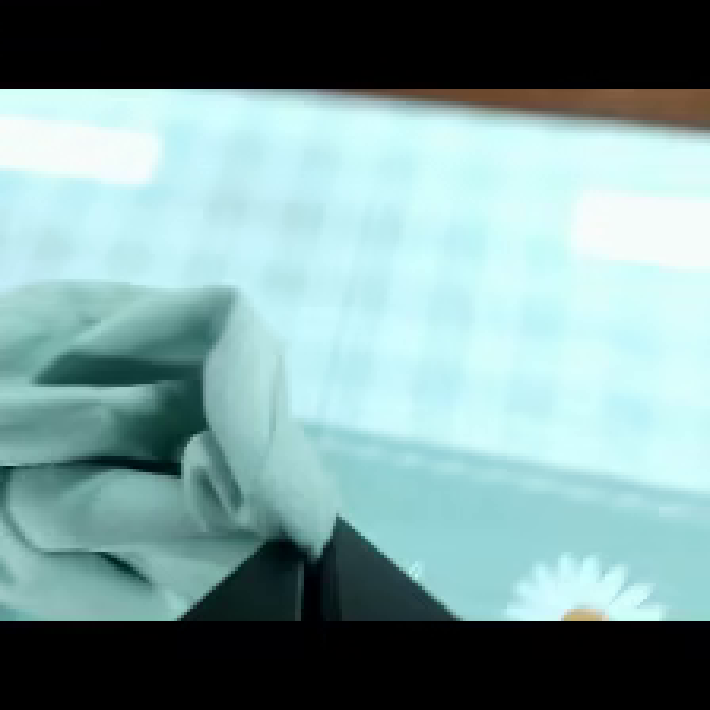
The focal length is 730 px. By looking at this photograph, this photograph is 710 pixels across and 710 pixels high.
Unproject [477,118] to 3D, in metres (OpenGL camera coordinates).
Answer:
(0.171, 0.279, -0.736)

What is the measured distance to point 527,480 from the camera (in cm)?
58.2

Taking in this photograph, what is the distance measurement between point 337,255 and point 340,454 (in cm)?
19.9

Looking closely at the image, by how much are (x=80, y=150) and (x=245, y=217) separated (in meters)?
0.202

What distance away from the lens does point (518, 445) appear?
59.5cm

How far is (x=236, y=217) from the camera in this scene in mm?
713

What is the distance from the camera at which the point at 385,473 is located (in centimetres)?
59.7

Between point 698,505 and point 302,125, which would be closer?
point 698,505

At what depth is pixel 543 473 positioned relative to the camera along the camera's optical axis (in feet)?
1.912

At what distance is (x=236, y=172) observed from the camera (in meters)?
0.733

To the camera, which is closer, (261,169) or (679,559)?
(679,559)

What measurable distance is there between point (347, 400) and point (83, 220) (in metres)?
0.333

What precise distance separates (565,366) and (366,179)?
0.268 m

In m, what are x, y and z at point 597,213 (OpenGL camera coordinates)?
(0.270, 0.169, -0.679)

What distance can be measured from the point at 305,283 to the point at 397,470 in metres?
0.200

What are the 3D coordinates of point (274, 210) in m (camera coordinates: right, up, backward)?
(-0.033, 0.180, -0.712)

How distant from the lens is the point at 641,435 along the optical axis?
23.05 inches

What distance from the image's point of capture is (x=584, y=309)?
25.15 inches

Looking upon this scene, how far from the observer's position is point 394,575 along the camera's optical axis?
0.153 m

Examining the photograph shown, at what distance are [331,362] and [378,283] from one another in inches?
3.54
